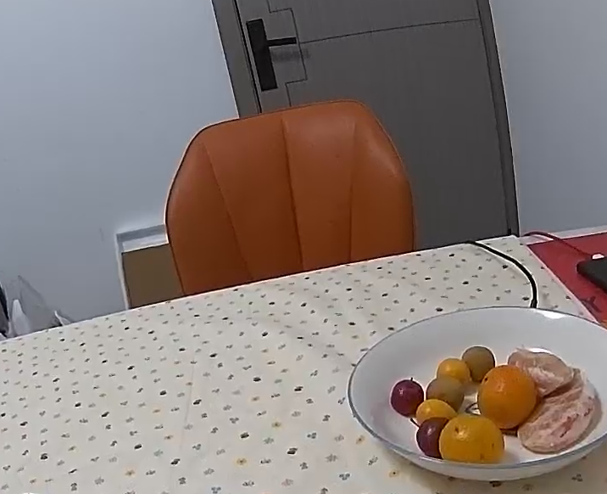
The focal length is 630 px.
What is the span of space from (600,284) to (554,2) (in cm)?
116.7

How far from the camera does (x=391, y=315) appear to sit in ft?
2.019

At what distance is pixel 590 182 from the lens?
1508 millimetres

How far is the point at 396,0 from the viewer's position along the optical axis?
6.403 feet

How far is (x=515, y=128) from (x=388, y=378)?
1.751 m

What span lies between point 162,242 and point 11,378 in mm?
1409

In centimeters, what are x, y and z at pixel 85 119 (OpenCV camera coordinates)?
(-71.8, -44.6, 201.4)

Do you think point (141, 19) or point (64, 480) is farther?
point (141, 19)

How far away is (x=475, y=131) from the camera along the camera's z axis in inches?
82.02

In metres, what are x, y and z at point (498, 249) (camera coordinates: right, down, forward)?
(0.233, -0.002, 0.733)

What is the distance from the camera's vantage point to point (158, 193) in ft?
6.893

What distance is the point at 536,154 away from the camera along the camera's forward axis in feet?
6.100

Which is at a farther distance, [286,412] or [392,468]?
[286,412]

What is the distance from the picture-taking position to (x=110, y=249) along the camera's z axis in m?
2.141

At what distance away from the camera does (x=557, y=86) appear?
5.207 ft

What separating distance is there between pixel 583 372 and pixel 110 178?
189.0cm

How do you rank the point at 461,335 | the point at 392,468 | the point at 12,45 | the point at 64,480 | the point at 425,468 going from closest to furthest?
the point at 425,468, the point at 392,468, the point at 64,480, the point at 461,335, the point at 12,45

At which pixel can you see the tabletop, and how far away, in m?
(200,418), 0.492 m

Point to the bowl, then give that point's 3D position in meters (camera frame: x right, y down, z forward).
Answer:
(595, 334), at (0.218, 0.057, 0.433)
